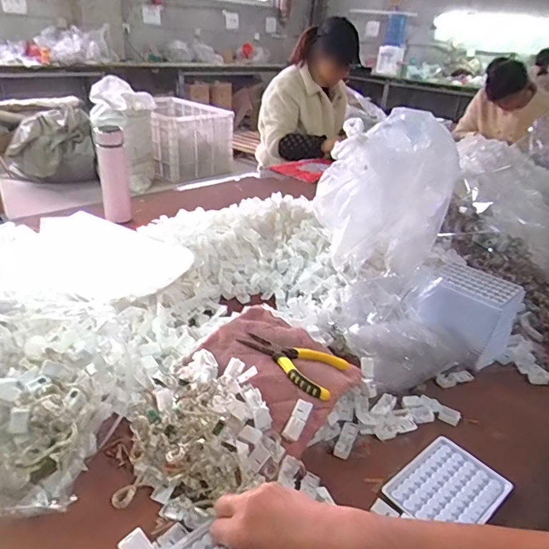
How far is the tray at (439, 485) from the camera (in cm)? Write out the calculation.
Edge pixels: (406, 465), (487, 522)
Actual size across the view ≈ 11.5 cm
Apparent size = √((487 - 406)² + (522 - 465)²) = 99 px
Focal length ≈ 450 px
Depth = focal length × actual size / apparent size = 450 × 11.5 / 99 = 52.3 cm
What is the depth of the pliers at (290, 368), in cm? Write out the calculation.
Edge pixels: (237, 340), (330, 394)
Actual size across the view ≈ 15.4 cm
Apparent size = √((330 - 237)² + (394 - 340)²) = 108 px
Depth = focal length × actual size / apparent size = 450 × 15.4 / 108 = 64.2 cm
